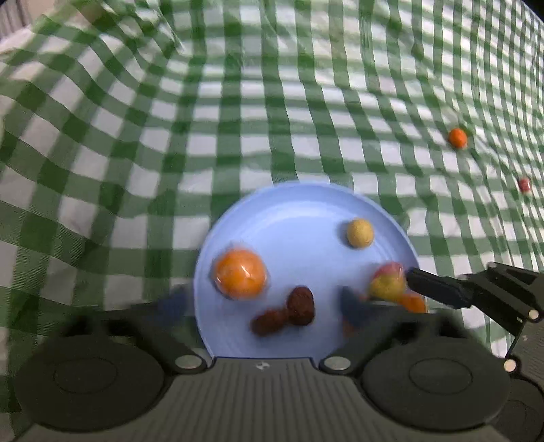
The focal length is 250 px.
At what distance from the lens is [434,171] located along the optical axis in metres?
0.290

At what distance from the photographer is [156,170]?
0.788 ft

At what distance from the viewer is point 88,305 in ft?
0.508

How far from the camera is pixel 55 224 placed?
14.1cm

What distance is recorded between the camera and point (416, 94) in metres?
0.360

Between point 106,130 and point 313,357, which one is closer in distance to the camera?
point 313,357

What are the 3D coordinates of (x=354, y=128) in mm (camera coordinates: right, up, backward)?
(123, 133, -310)

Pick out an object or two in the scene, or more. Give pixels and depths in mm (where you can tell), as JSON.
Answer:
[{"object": "pale yellow ball", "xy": [359, 232], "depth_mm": 215}, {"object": "dark red date", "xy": [269, 321], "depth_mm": 179}, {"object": "red fruit", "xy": [524, 184]}, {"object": "yellow-green round fruit", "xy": [388, 287], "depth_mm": 189}, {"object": "light blue plate", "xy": [289, 218], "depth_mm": 227}]

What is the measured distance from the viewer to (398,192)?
0.266 m

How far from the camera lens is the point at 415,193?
0.267 metres

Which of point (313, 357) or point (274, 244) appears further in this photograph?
point (274, 244)

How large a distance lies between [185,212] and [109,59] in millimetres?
224

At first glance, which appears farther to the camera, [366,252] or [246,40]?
[246,40]

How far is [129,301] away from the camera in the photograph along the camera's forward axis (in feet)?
0.575

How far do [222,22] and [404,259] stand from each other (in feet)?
1.395

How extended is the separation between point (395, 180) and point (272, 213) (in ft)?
0.543

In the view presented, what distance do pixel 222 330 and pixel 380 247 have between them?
159 millimetres

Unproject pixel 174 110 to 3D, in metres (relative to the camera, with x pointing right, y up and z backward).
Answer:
(-0.115, 0.150, -0.287)
